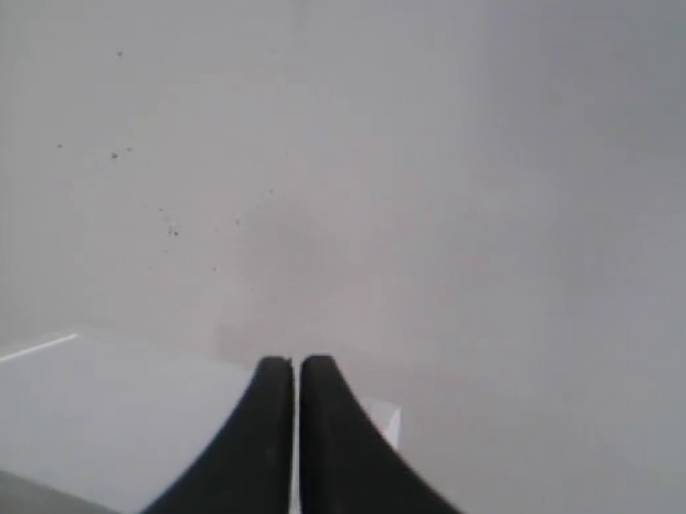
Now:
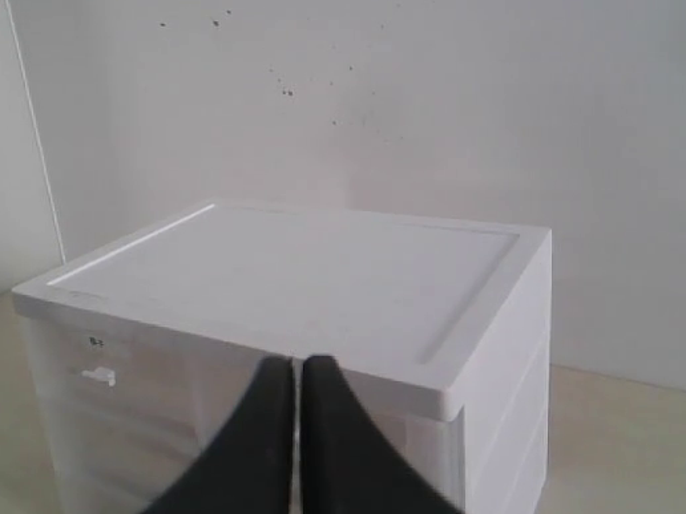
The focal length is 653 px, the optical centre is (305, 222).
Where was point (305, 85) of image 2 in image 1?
[190, 228]
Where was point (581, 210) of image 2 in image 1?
[427, 388]
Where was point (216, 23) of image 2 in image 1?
[114, 155]
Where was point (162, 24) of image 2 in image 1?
[60, 145]
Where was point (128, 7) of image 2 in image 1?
[27, 123]
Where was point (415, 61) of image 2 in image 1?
[297, 226]
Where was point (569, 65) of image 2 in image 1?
[428, 255]
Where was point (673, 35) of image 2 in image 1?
[513, 246]
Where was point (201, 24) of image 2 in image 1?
[99, 153]
